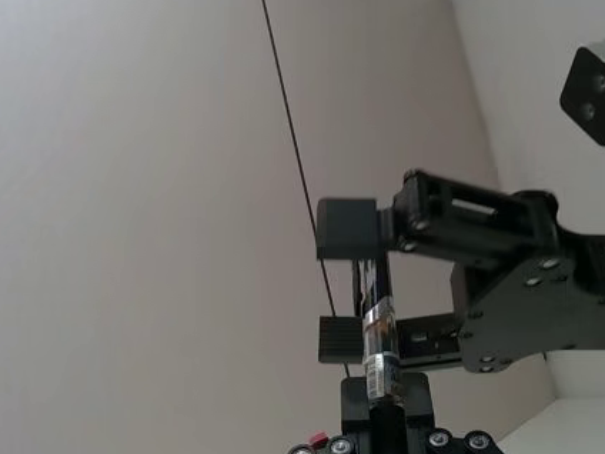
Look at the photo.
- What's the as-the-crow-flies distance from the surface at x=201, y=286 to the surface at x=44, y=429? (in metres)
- The distance from the surface at x=201, y=286 to the surface at x=44, y=429 is 0.158 m.
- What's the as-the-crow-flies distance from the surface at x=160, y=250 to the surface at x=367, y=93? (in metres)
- The distance from the surface at x=160, y=250 to the surface at x=367, y=93 is 0.354 m.
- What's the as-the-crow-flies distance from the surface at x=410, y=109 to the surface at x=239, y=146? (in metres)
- The distance from the surface at x=410, y=109 to the surface at x=239, y=146 is 0.300 m.
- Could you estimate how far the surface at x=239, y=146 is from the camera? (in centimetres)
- In camera coordinates, the surface at x=239, y=146 has a depth of 56.5 cm.
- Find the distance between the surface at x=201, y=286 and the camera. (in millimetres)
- From where the picture was taken, the surface at x=201, y=286 is about 506 mm away.
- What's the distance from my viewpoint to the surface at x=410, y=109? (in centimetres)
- Along the camera's viewing axis, the surface at x=410, y=109 is 76.2 cm out.
